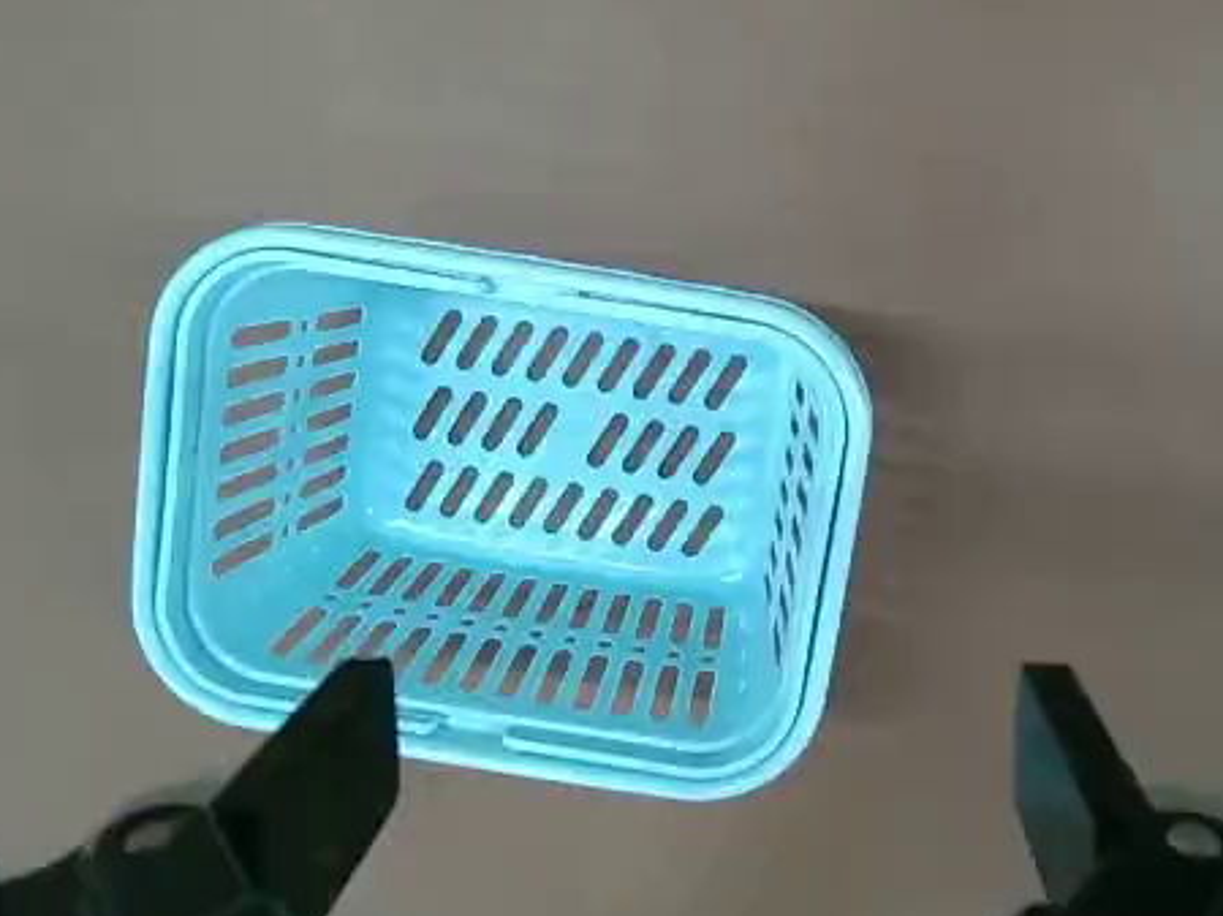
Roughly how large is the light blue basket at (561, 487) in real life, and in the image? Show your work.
True size ≈ 32.0 cm
Opposite edges: (143, 455), (849, 567)
Apparent size = √((849 - 143)² + (567 - 455)²) = 715 px
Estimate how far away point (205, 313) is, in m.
0.471
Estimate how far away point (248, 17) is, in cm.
62.1
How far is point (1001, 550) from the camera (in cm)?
64.9
